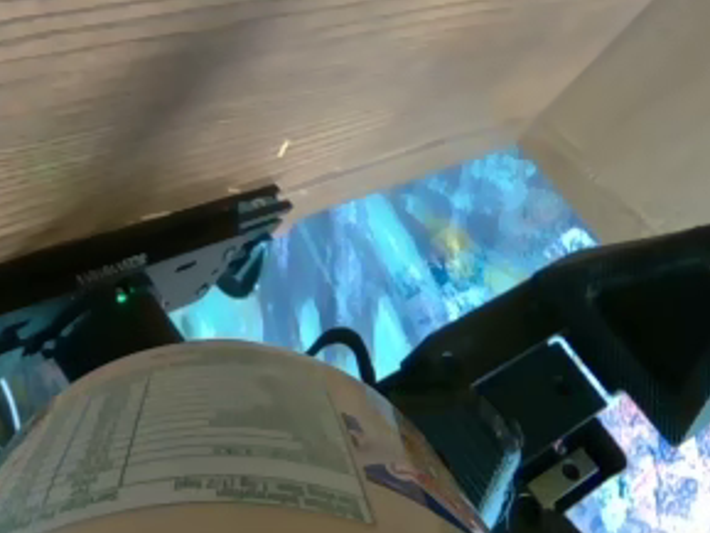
Could you figure out which of the jar near (210, 497) and the point at (409, 212) is farther away?

point at (409, 212)

Given 30cm, is the point at (229, 293) nearer the camera than that?

no

What's the depth of the point at (156, 170) in this frame in centimeters? Leave out the unit.

38.9

